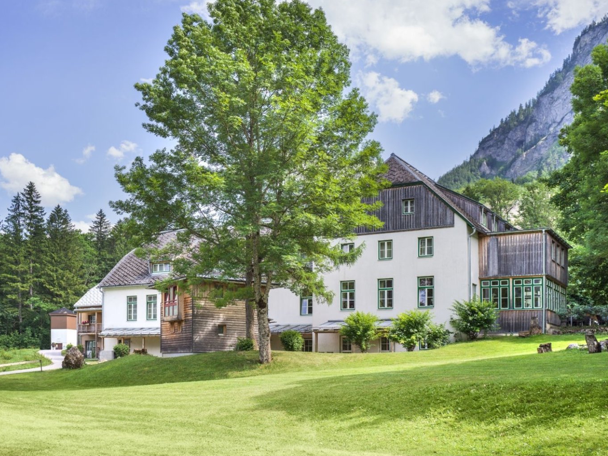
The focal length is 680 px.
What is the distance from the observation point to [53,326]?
6526 centimetres

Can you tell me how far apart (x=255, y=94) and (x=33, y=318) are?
5623 centimetres

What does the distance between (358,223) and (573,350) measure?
9.72m

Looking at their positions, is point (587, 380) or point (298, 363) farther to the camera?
point (298, 363)

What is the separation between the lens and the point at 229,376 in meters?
27.2

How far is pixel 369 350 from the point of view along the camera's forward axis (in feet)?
127

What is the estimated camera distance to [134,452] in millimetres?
11735

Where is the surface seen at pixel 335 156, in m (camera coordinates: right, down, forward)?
(1.31, -3.02, 28.58)

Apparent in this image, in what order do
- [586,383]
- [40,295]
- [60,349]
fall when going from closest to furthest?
[586,383] → [60,349] → [40,295]

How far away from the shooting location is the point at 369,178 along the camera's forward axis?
28761mm

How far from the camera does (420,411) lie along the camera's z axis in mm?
15434

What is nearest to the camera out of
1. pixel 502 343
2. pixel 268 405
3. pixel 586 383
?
pixel 586 383

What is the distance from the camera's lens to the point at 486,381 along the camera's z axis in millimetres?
16192

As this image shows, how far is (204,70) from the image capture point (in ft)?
86.5

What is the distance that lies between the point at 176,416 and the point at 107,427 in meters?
2.11

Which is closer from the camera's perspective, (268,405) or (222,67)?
(268,405)

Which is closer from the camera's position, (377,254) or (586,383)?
(586,383)

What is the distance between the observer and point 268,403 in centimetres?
1837

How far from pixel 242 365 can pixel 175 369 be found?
138 inches

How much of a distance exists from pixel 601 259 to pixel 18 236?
64.6 meters

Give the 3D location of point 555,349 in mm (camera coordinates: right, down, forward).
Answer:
(10077, 4872, 27199)

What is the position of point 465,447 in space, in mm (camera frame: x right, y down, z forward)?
(3042, 4127, 12748)

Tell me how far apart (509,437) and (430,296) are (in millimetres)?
25620
